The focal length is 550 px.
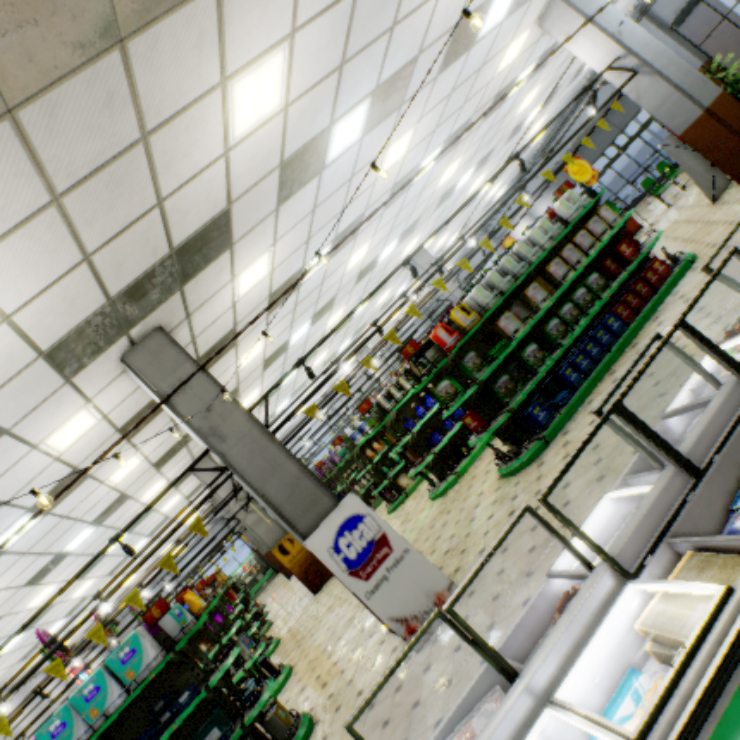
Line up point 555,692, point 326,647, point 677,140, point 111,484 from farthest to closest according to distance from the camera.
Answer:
point 677,140
point 111,484
point 326,647
point 555,692

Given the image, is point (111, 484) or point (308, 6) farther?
point (111, 484)

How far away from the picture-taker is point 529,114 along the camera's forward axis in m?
17.7

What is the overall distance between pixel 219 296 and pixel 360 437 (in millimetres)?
7727

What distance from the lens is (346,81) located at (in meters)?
6.66

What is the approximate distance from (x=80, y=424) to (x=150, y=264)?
2.90m

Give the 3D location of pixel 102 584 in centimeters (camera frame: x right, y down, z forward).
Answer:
(-921, 737, 1775)

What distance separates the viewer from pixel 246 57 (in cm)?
484

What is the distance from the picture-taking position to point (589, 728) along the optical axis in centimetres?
185

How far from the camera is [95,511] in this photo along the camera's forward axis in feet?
36.0

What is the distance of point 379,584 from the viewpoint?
20.2 ft

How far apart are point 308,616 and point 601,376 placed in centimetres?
866

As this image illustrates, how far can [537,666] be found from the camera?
2.22 m

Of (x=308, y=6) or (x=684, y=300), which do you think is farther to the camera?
(x=684, y=300)

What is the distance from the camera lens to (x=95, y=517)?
36.9 ft

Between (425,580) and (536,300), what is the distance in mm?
4804

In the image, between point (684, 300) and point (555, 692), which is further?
point (684, 300)

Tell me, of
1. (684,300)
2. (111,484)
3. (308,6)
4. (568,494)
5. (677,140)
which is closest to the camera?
(308,6)

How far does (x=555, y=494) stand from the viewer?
252 inches

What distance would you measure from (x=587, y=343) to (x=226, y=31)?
22.1 feet

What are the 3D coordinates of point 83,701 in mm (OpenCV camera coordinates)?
(-3295, 3808, 5853)

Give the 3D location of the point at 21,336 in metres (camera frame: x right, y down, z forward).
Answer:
(-3.31, -0.31, 4.92)

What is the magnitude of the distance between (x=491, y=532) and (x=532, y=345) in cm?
302
